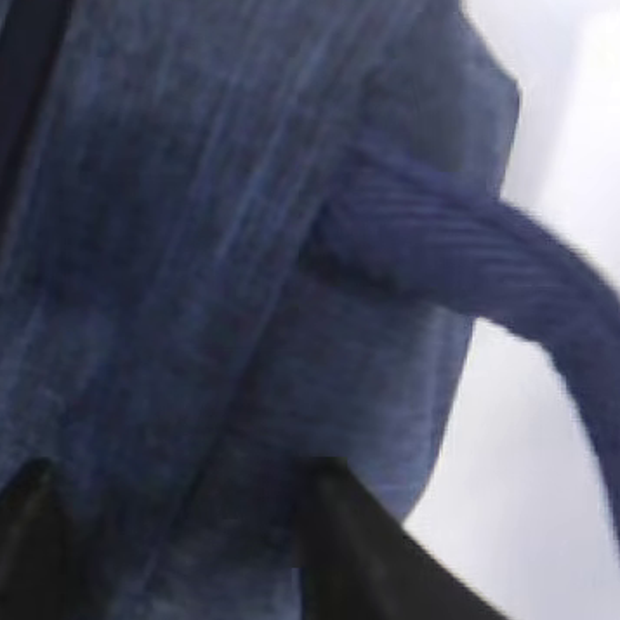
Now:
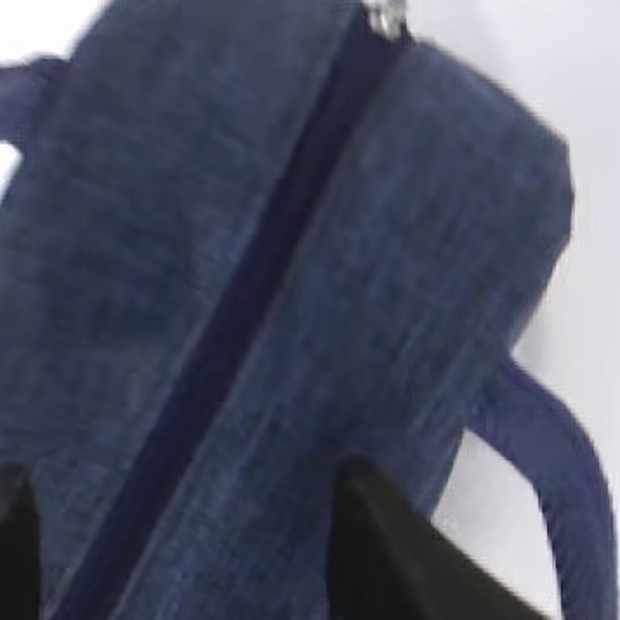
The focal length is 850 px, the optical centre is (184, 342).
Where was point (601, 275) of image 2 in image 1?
out of view
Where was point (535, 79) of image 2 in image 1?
out of view
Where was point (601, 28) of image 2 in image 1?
out of view
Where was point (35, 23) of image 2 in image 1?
out of view
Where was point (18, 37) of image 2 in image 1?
out of view
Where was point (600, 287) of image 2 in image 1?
out of view
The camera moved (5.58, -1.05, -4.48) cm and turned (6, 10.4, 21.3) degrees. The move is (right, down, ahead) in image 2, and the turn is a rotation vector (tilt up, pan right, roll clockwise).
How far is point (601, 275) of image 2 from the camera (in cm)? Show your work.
Match in image 1: out of view, so can't triangulate
Estimated depth ~ 29.5 cm
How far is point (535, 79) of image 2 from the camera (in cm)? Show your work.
Match in image 1: out of view, so can't triangulate
Estimated depth ~ 29.7 cm
